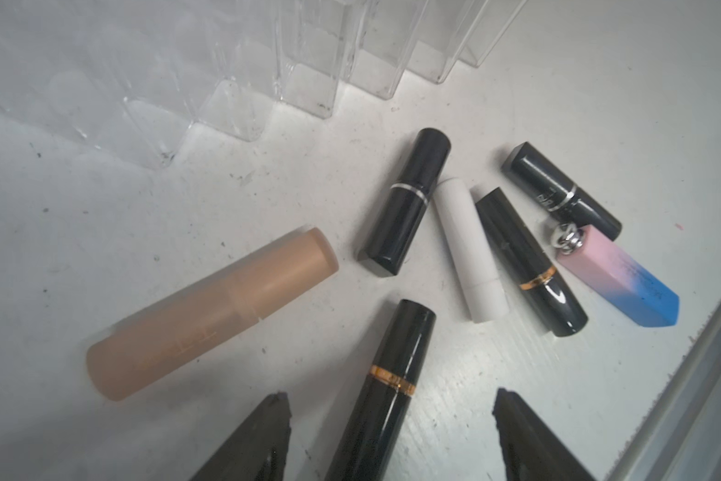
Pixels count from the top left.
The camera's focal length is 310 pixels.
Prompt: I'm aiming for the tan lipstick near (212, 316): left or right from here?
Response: Looks like left.

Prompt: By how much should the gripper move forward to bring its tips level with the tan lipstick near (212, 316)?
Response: Approx. 2.7 centimeters.

